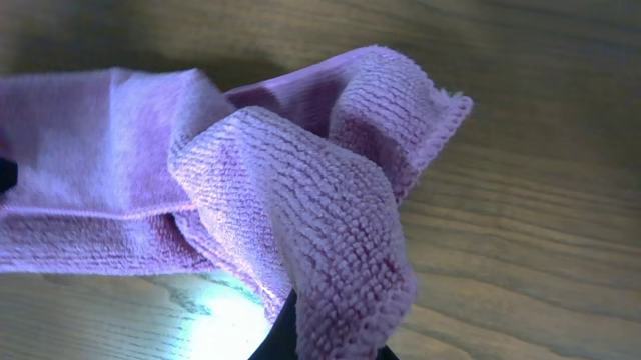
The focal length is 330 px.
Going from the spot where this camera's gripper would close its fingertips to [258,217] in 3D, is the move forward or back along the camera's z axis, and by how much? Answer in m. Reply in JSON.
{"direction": "forward", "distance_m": 0.027}

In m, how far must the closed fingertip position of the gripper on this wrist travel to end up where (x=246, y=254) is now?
0.045

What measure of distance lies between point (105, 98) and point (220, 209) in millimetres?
106

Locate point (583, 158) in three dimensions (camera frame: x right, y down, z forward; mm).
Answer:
(150, -11, 181)

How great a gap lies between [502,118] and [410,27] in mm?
74

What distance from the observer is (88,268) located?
0.593ft

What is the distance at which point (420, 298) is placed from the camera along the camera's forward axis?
186 mm

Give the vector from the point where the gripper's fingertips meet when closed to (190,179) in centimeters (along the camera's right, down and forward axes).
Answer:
(-5.3, -3.4, 4.3)

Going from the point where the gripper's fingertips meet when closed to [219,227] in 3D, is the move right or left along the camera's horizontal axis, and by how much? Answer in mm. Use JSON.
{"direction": "left", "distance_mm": 41}

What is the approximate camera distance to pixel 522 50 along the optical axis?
7.22 inches

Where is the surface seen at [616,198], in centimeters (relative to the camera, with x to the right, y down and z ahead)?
(16.7, 1.1, 18.0)

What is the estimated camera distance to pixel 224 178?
0.126 m

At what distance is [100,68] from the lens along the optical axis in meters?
0.198

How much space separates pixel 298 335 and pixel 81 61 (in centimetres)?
22.2

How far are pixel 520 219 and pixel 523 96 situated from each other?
0.230 ft

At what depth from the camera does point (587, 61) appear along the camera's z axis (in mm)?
181

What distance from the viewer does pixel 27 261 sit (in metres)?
0.182

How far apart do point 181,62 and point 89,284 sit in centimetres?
14.7

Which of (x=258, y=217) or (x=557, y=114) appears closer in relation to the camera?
(x=258, y=217)

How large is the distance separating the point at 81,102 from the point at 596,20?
29.1cm

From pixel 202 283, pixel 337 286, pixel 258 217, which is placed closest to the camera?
pixel 337 286

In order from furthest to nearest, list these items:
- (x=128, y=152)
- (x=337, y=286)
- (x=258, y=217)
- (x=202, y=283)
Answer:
(x=202, y=283)
(x=128, y=152)
(x=258, y=217)
(x=337, y=286)

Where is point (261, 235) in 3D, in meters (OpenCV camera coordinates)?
(-0.021, 0.022, 0.123)

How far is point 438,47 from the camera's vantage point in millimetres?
186

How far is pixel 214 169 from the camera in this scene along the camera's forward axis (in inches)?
5.03

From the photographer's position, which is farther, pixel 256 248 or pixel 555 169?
pixel 555 169
